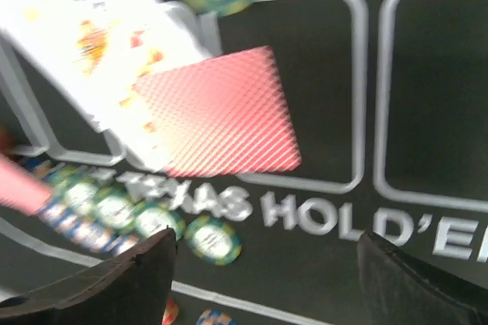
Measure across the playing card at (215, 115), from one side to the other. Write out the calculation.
True size ≈ 6.3 cm
Edge pixels: (202, 62), (230, 173)
Size in pixels = √((230 - 202)² + (173 - 62)²) = 114 px
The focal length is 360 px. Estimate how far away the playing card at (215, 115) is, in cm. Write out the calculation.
Depth = focal length · true size / size in pixels = 360 · 6.3 / 114 = 19.9 cm
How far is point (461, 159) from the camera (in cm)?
15.3
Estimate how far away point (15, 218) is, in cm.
36.2
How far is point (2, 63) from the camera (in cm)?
23.3
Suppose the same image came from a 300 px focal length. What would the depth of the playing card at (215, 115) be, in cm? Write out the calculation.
Depth = focal length · true size / size in pixels = 300 · 6.3 / 114 = 16.6 cm
